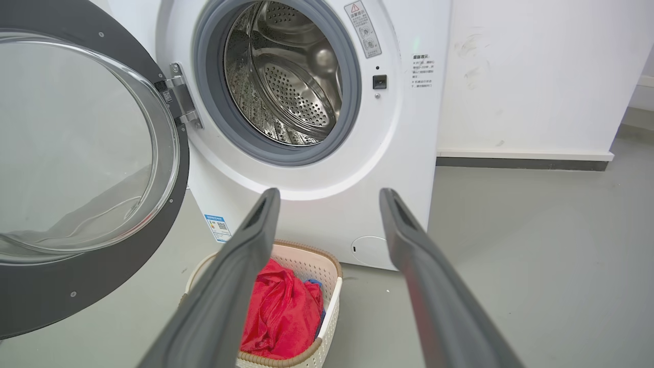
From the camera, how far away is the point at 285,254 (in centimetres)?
60.7

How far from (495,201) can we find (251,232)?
96.7 centimetres

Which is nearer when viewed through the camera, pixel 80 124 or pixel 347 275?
pixel 80 124

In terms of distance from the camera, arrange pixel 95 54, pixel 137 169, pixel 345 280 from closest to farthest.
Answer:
pixel 95 54 → pixel 137 169 → pixel 345 280

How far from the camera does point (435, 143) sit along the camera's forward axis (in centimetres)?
42.1

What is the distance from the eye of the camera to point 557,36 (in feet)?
2.390

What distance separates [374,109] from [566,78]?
801 millimetres

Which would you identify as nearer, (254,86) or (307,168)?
(307,168)

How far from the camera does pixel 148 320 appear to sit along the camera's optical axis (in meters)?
0.630

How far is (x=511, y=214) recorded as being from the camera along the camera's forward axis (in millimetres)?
779

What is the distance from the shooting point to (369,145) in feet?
1.570

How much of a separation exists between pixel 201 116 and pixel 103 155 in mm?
198

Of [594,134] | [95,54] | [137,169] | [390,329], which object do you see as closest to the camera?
[95,54]

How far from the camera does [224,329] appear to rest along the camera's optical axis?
0.204 ft

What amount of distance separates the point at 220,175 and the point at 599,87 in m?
1.184

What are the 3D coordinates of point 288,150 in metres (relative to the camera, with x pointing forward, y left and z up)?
(0.574, 0.082, 0.072)

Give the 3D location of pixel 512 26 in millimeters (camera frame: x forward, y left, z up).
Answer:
(752, -581, 480)

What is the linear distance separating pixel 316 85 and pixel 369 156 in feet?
1.465

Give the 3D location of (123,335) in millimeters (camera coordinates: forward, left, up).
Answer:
(602, 500, -382)

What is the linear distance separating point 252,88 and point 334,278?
0.660m

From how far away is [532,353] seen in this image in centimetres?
46.3

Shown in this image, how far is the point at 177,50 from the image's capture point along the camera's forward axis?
0.496 metres

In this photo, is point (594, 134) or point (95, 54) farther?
point (594, 134)
